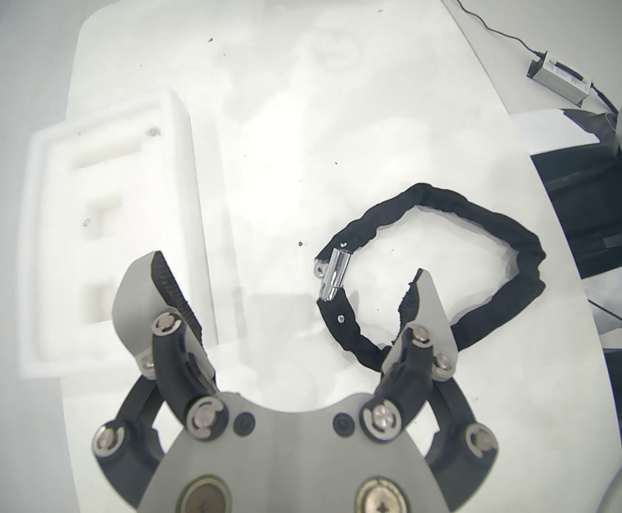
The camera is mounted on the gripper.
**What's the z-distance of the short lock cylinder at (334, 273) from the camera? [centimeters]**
21.5 cm or so.

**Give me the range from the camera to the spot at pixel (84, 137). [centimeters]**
It's about 27.3 cm away.

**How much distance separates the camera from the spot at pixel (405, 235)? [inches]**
9.8 in.

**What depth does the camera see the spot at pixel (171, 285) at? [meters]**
I'd say 0.104 m.

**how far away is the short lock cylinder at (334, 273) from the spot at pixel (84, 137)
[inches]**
13.7 in

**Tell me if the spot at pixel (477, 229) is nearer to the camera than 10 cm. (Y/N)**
N.

